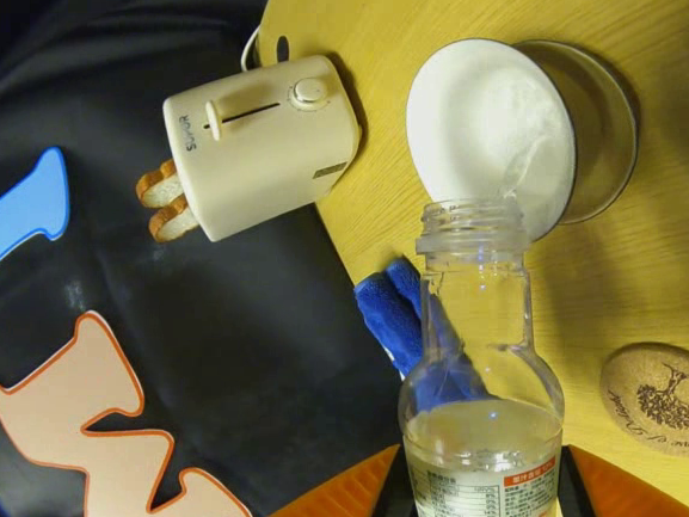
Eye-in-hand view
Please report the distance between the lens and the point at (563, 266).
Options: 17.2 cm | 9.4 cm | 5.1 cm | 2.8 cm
17.2 cm

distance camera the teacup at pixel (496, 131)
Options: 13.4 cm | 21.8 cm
13.4 cm

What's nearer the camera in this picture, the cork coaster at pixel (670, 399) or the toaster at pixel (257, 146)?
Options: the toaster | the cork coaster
the cork coaster

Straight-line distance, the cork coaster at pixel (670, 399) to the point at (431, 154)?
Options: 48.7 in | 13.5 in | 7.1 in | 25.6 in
7.1 in

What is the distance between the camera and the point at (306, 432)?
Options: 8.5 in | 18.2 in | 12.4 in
18.2 in

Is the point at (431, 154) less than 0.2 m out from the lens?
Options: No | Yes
Yes

